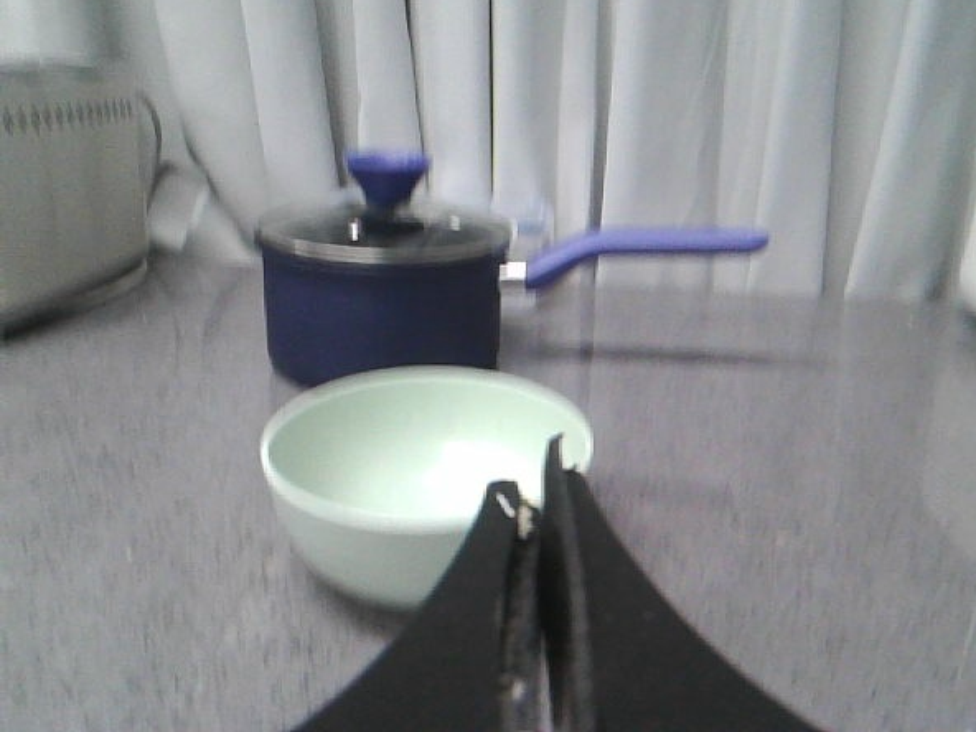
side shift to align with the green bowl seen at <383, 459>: 7 centimeters to the left
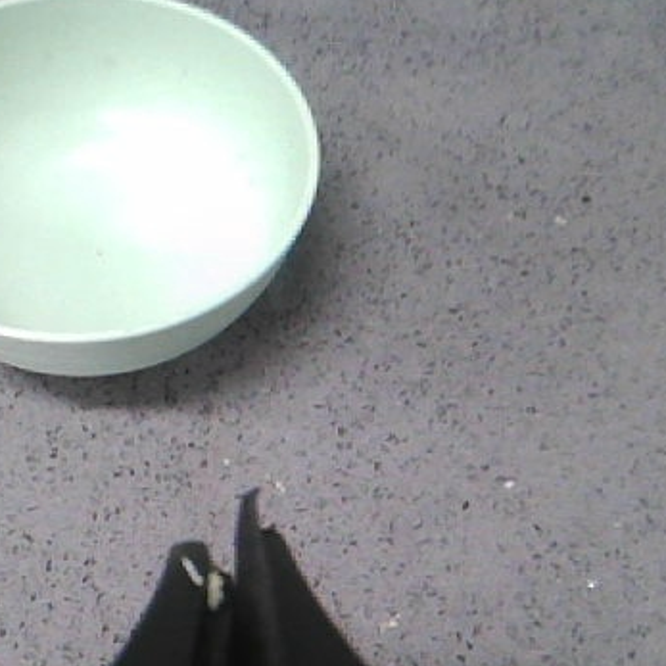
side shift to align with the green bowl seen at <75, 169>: 5 centimeters to the left
